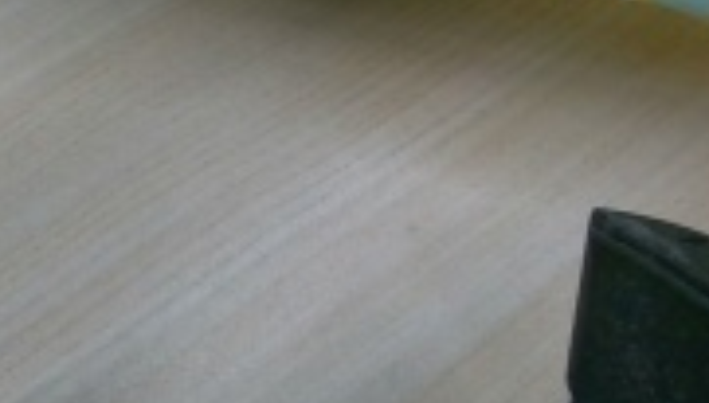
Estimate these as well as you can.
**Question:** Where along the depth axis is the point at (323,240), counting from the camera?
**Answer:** 0.149 meters.

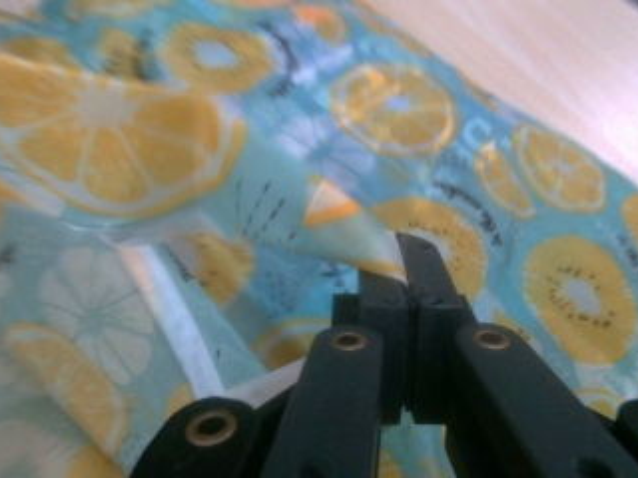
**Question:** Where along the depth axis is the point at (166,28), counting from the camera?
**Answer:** 0.198 meters.

